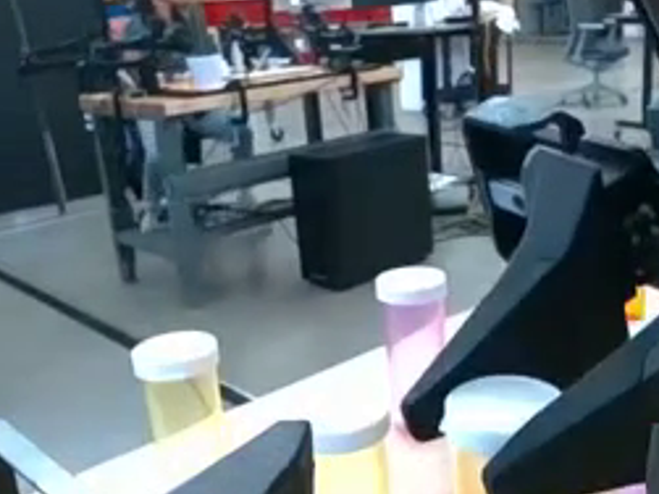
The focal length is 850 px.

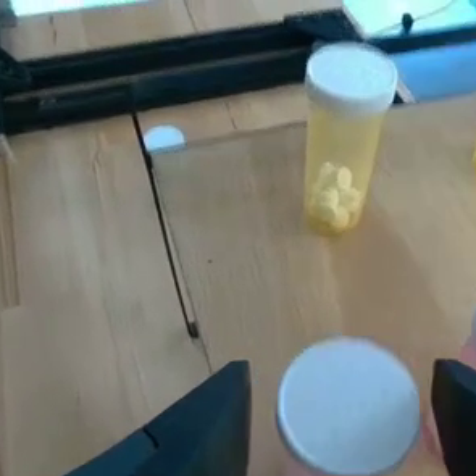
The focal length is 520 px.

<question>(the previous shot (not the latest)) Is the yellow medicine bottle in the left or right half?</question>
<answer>Left</answer>
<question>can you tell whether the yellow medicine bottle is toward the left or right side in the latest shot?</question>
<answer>Right</answer>
